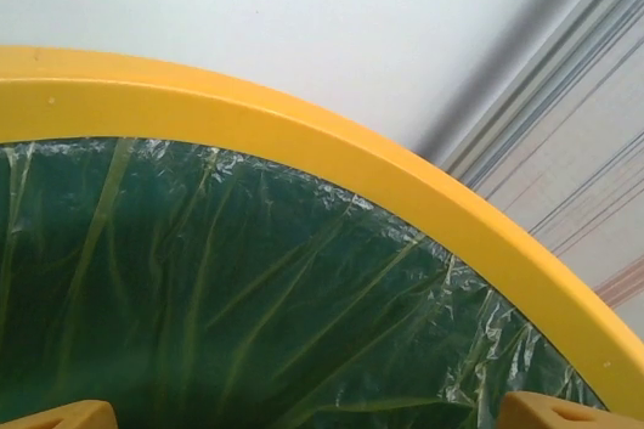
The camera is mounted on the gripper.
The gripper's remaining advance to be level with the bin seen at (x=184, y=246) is 3.1 in.
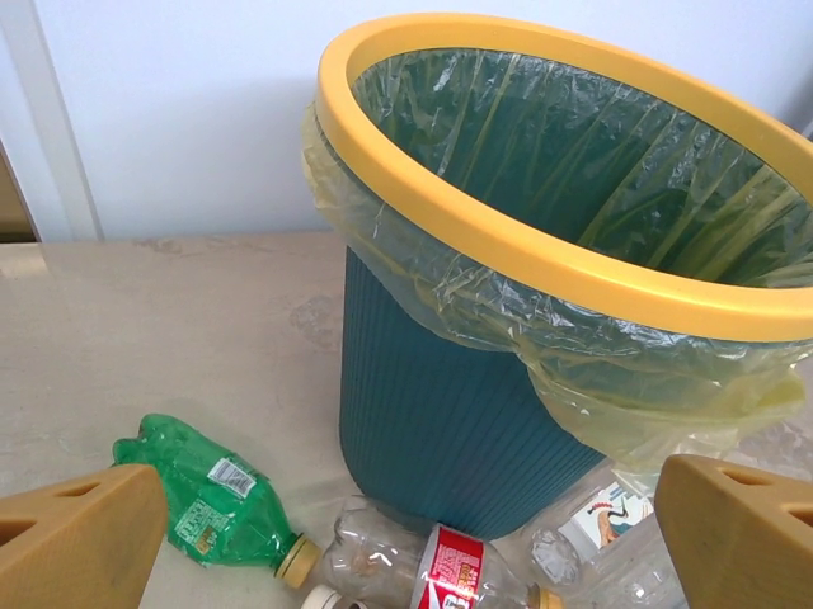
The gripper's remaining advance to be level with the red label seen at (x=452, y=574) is 5.2 in.
